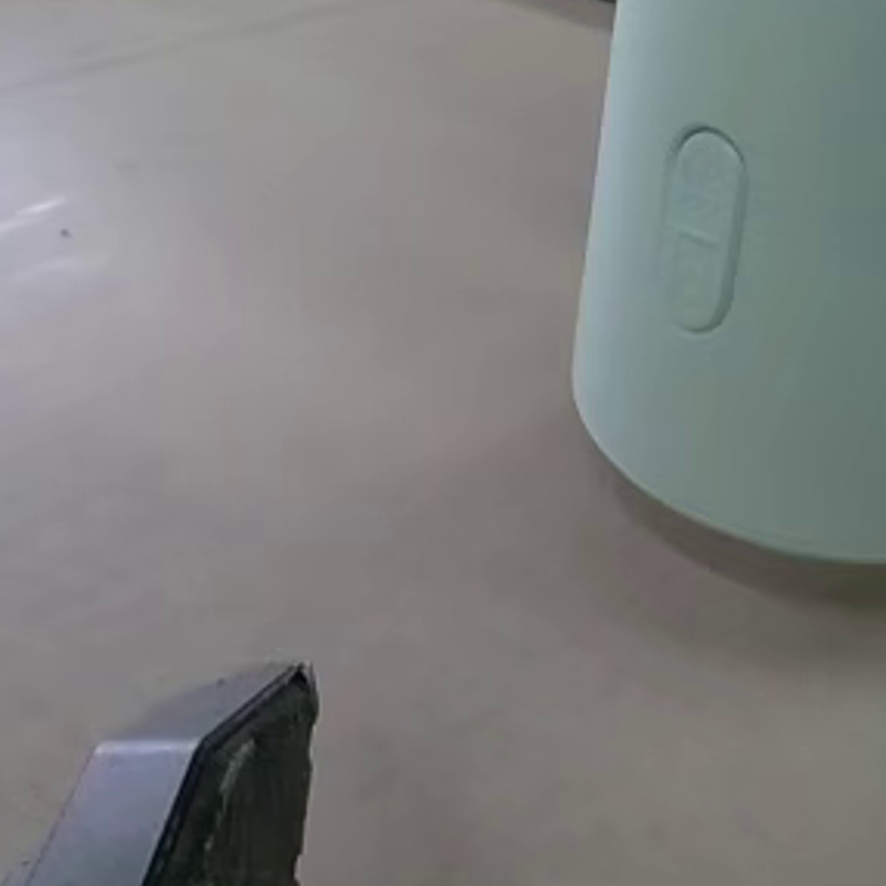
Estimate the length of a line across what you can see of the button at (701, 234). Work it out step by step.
True size ≈ 2.2 cm
Edge pixels: (692, 330), (712, 133)
Size in pixels = √((712 − 692)² + (330 − 133)²) = 198 px
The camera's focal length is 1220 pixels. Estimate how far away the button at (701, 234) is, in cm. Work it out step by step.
Depth = focal length × true size / size in pixels = 1220 × 2.2 / 198 = 13.6 cm
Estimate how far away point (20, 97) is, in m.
0.278
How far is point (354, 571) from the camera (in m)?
0.163
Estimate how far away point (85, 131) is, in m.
0.266
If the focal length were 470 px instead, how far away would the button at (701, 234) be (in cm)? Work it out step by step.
Depth = focal length × true size / size in pixels = 470 × 2.2 / 198 = 5.2 cm
